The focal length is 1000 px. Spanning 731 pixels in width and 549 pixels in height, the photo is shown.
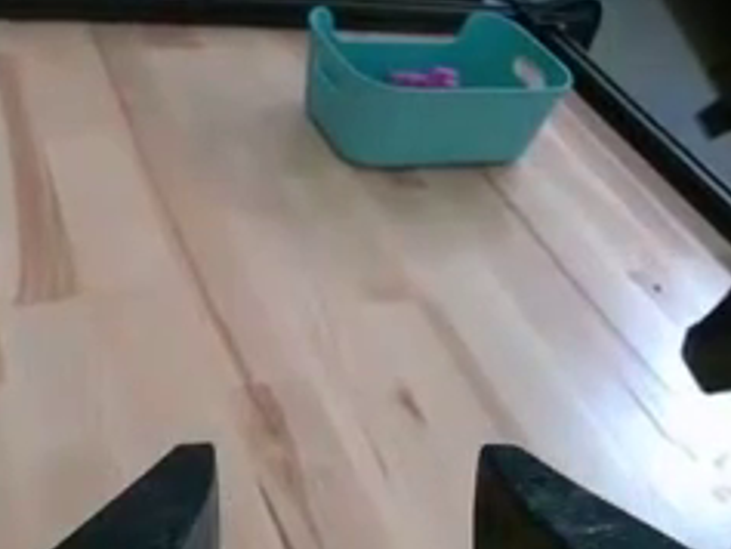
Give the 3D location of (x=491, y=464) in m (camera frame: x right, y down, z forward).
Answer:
(0.013, 0.019, 0.103)

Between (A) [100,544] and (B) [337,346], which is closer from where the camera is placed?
(A) [100,544]

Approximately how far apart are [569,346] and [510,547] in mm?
433

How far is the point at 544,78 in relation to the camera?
2.171 ft

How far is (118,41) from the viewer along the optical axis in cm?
66.3

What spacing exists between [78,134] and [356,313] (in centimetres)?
19.7

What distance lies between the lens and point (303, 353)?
464 mm

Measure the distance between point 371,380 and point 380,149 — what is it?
7.38 inches

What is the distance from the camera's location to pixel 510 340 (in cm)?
51.1

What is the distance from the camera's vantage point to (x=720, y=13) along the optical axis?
0.320m

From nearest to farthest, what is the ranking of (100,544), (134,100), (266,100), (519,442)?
(100,544), (519,442), (134,100), (266,100)

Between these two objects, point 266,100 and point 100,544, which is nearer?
point 100,544

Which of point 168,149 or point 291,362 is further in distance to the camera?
point 168,149

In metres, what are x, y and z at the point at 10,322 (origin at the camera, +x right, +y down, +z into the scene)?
(-0.156, 0.021, 0.429)

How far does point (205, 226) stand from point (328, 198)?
0.271 ft

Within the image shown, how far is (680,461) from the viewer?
47.1cm

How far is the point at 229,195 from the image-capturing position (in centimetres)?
54.9

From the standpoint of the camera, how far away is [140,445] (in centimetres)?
39.4

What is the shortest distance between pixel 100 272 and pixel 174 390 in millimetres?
83

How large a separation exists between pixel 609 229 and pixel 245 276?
0.242m

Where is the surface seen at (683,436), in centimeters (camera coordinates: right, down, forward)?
(14.8, 7.7, 48.6)

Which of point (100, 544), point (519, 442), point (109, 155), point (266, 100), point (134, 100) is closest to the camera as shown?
point (100, 544)

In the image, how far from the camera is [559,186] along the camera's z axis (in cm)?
65.1
